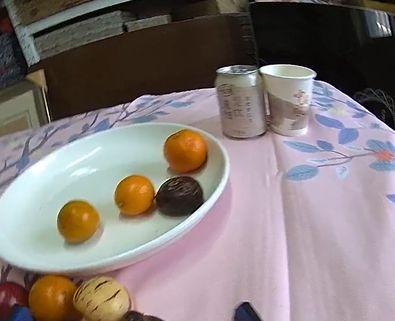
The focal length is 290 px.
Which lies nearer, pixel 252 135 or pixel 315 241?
pixel 315 241

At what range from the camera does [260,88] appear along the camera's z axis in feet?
1.19

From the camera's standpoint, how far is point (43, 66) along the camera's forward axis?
3.558 feet

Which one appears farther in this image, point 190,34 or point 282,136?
point 190,34

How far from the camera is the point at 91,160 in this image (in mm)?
367

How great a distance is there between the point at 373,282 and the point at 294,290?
6.1cm

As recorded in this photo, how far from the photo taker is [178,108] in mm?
518

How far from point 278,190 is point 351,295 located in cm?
13.2

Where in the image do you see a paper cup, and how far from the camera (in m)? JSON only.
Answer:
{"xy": [288, 99], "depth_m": 0.349}

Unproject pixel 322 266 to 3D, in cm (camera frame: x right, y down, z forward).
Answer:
(9.4, 7.0, 18.8)

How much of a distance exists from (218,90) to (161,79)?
0.80 m

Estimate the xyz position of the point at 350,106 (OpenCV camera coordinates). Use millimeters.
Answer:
(256, -101, 430)

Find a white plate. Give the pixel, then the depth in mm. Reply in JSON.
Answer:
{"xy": [38, 209], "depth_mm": 293}

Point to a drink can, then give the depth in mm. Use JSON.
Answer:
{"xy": [241, 102], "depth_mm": 363}

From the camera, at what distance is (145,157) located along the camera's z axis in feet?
1.18

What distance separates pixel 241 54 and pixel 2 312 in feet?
3.65

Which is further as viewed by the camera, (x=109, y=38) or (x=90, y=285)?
(x=109, y=38)

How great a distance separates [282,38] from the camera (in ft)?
3.17

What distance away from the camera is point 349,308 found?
0.502 feet

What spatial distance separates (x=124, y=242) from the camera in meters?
0.23
